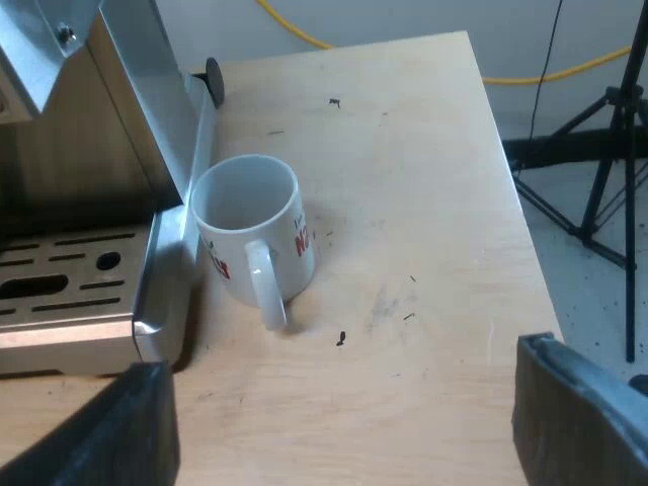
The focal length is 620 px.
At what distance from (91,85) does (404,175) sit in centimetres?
28.3

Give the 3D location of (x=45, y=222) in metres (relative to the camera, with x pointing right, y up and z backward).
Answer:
(-0.238, 0.027, -0.515)

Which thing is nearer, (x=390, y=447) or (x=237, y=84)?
(x=390, y=447)

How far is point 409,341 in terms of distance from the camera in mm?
469

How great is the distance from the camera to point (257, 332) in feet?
1.607

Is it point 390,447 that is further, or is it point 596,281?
point 596,281

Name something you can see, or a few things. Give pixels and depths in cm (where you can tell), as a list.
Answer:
- drip tray (72, 294): 46.1 cm
- tripod (602, 174): 127.5 cm
- mug (247, 228)
- yellow cable (569, 72)
- wooden table (425, 203): 55.8 cm

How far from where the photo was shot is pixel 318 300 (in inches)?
19.79

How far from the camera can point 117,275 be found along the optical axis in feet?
1.532

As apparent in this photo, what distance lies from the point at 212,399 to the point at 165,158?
0.625 feet

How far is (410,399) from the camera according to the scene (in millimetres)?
440

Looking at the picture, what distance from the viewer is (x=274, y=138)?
638mm

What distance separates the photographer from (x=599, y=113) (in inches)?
58.09

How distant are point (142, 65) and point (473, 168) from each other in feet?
0.992

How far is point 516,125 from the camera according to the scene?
4.830 ft

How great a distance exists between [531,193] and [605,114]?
276 millimetres

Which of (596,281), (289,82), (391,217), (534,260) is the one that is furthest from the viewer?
(596,281)

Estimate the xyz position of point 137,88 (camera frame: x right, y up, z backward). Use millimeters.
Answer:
(-140, 119, -445)
